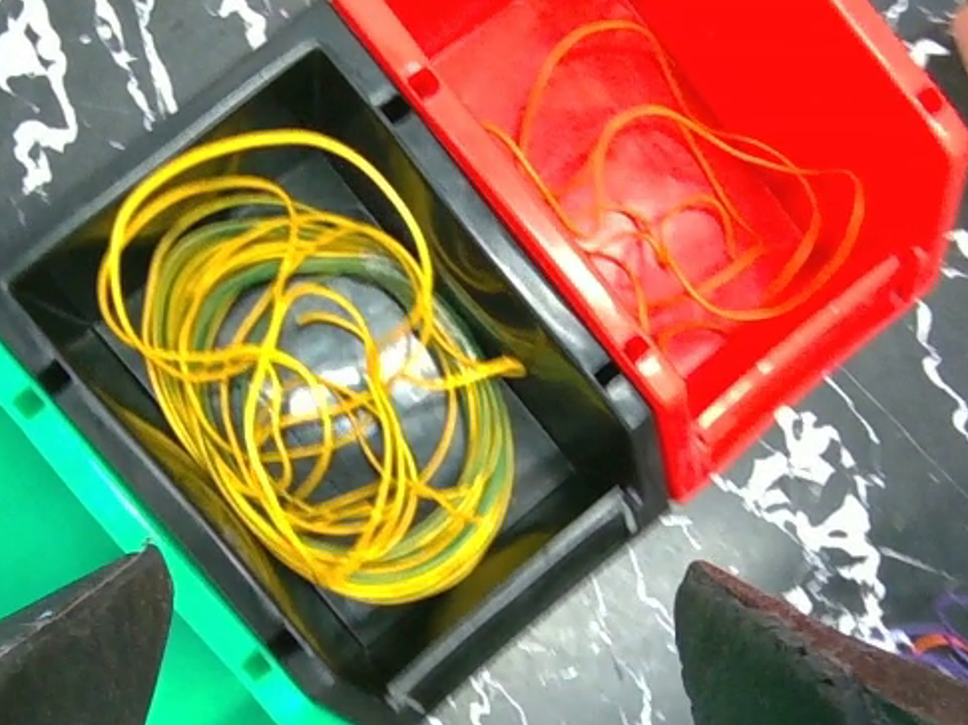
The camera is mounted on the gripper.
If I flick the red bin at <769, 54> sideways toward whichever left-or-right border of the image is closest, does it go right or left? -> right
Would panning the wrist camera slightly left bring the red bin at <769, 54> nearer the image centre? -> no
